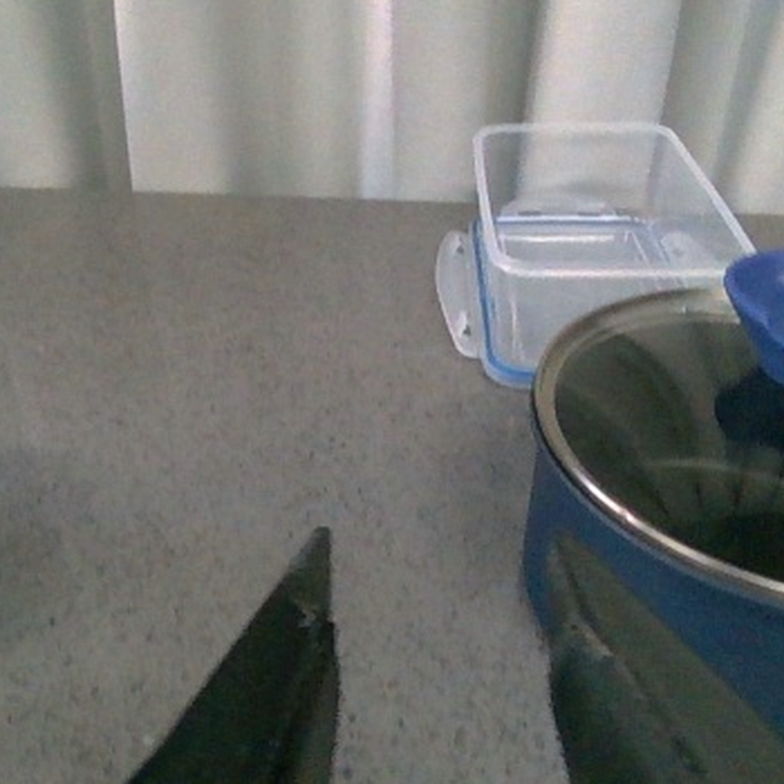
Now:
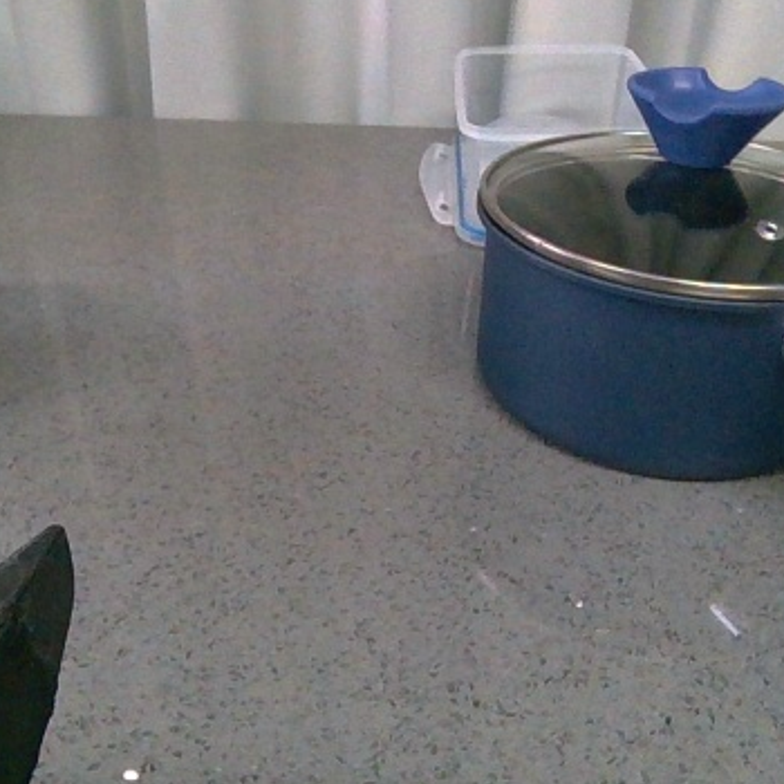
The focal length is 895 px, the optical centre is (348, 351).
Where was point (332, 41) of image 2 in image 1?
[331, 105]
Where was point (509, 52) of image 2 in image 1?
[533, 128]
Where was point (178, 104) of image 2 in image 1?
[158, 173]
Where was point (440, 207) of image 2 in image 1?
[462, 331]
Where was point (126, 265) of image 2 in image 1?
[101, 417]
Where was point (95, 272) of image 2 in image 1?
[64, 429]
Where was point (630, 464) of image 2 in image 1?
hidden
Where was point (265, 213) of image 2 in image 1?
[261, 333]
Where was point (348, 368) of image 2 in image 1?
[368, 586]
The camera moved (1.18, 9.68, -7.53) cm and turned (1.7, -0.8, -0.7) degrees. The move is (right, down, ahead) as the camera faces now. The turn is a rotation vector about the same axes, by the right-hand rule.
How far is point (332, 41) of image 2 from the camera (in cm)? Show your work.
Same point in image 1: (331, 105)
Lens distortion: small
Corrected for the turn = (331, 105) rotated by (-1.7, 0.8, 0.7) degrees = (346, 133)
Parallax in y = 133 - 41 = 92 px
Pixels from centre = 133 - 351 = -218 px
Depth = (focal length * move down - pixels from centre * move ahead) / parallax = (895 * 9.68 - (-218) * (-7.53)) / 92 = (8663.6 - 1641.54) / 92 = 7022.06 / 92 = 76.3 cm
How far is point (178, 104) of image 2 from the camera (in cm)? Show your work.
Same point in image 1: (158, 173)
Lens distortion: small
Corrected for the turn = (158, 173) rotated by (-1.7, 0.8, 0.7) degrees = (174, 199)
Parallax in y = 199 - 104 = 95 px
Pixels from centre = 199 - 351 = -152 px
Depth = (focal length * move down - pixels from centre * move ahead) / parallax = (895 * 9.68 - (-152) * (-7.53)) / 95 = (8663.6 - 1144.56) / 95 = 7519.04 / 95 = 79.1 cm
